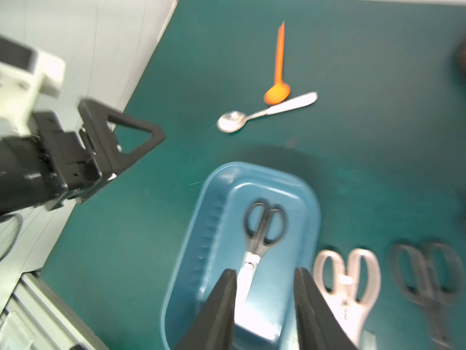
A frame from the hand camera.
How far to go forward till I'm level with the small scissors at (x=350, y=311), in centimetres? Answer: 9.3 cm
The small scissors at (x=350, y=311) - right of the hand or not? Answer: yes
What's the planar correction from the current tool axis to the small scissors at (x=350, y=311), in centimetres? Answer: right 12.4 cm, down 17.8 cm
